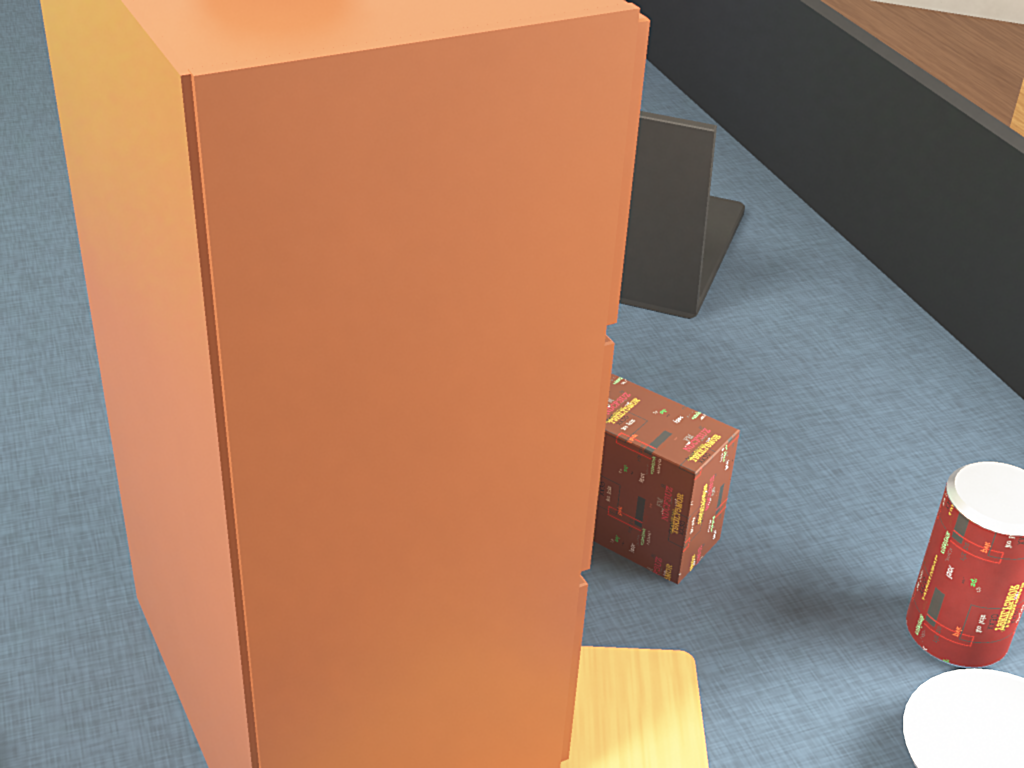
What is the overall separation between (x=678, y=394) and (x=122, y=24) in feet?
2.198

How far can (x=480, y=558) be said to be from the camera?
62.7cm

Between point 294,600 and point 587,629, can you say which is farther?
point 587,629

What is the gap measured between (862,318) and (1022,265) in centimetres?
15.6

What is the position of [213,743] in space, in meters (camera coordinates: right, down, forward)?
(-0.161, 0.194, 0.727)

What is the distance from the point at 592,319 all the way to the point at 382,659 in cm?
19.2

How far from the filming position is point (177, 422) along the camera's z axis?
1.932 feet

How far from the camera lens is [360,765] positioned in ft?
2.195

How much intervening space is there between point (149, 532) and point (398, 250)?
1.041 ft

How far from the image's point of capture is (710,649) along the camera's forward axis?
86.2cm

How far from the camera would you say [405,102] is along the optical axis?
0.475m

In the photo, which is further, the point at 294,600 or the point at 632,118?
the point at 294,600

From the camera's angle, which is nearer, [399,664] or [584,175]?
[584,175]

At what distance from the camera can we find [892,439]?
3.447 ft

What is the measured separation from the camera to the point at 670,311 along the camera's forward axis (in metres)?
1.178

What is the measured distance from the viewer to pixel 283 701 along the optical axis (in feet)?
2.021

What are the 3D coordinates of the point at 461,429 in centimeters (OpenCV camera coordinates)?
(-2.2, 1.9, 57.6)
